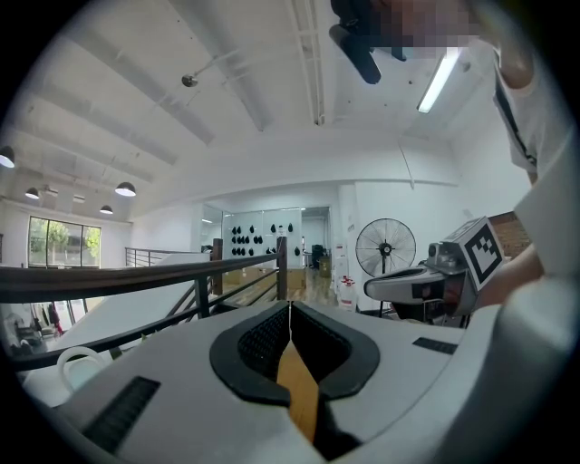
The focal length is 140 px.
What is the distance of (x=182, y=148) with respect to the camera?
2725 millimetres

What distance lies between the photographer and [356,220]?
85.91 inches

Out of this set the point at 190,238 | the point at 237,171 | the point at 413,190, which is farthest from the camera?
the point at 190,238

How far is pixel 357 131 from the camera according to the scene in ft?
6.869

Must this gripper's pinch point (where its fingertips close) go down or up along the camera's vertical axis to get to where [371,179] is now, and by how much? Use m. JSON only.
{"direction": "up", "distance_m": 0.929}

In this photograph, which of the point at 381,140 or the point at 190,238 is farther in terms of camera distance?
the point at 190,238

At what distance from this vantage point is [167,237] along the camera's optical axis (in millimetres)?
3058

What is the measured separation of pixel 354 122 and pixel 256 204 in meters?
3.484

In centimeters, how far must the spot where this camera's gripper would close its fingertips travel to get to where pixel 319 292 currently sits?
347.7

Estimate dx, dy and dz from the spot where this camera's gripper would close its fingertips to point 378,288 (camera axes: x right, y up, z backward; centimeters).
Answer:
(10.7, -2.0, -4.4)

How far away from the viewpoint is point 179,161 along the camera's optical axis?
310.6 cm

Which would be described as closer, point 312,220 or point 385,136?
point 385,136

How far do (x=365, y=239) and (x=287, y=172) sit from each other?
166.7 cm

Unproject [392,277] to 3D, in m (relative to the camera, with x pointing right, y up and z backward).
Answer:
(0.144, -0.064, -0.161)

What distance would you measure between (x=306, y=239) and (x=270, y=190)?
456.5cm

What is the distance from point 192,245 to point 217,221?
1.563 metres

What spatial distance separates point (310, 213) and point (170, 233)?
5381 mm

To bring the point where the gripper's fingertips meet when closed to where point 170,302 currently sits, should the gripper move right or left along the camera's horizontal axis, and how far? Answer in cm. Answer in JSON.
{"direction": "left", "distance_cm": 177.3}

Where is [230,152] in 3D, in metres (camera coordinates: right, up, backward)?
(-1.334, 1.785, -2.641)

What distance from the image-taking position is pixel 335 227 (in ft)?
12.301

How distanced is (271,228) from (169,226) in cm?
303.1

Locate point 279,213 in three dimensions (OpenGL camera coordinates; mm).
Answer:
(-358, 626, -4366)

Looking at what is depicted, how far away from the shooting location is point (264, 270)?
12.608 ft

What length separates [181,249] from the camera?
2927mm

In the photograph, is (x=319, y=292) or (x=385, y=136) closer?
(x=385, y=136)

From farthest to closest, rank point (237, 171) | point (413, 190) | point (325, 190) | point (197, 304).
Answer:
1. point (325, 190)
2. point (237, 171)
3. point (413, 190)
4. point (197, 304)

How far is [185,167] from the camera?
2.991 metres
